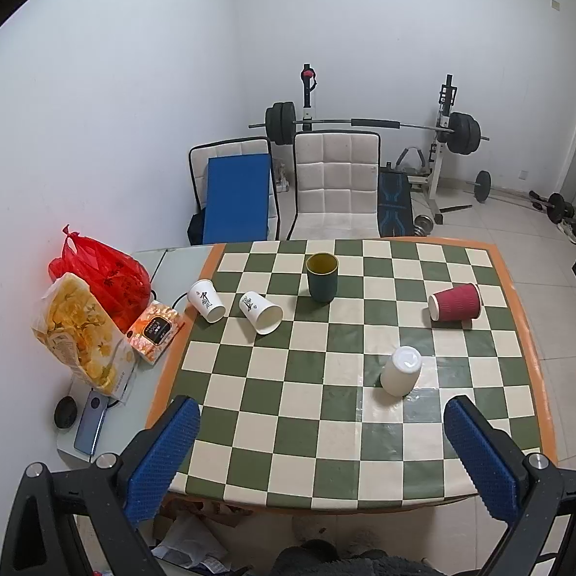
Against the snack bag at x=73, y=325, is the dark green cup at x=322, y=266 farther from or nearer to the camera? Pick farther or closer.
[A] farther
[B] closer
A
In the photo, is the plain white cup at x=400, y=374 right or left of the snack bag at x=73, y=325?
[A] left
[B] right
B
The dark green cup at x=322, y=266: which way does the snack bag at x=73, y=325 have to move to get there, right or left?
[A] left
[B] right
B
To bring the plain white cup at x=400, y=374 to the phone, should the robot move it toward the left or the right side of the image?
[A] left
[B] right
A
